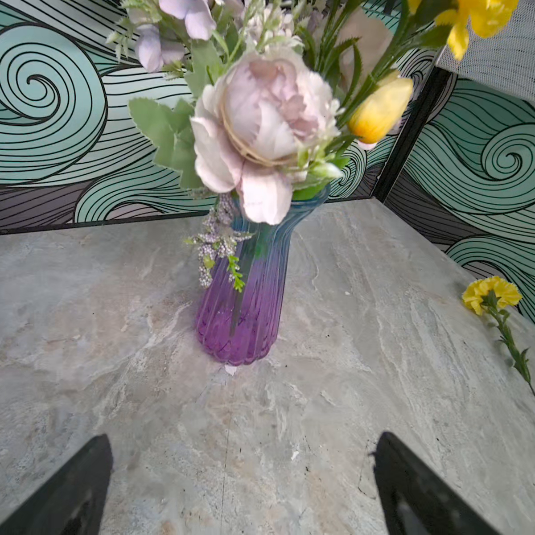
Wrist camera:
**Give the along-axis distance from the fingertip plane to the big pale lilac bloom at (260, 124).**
The axial distance from the jaws to the big pale lilac bloom at (260, 124) is 6.8 centimetres.

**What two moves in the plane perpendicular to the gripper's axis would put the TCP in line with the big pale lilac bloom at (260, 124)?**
Aligning the claw with the big pale lilac bloom at (260, 124) in the end effector's frame takes 0.7 centimetres to the right and 8.4 centimetres up.

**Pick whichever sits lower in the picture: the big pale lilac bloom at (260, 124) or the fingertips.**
In the picture, the fingertips appear lower than the big pale lilac bloom at (260, 124).

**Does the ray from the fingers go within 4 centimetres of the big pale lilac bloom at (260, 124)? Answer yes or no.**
no

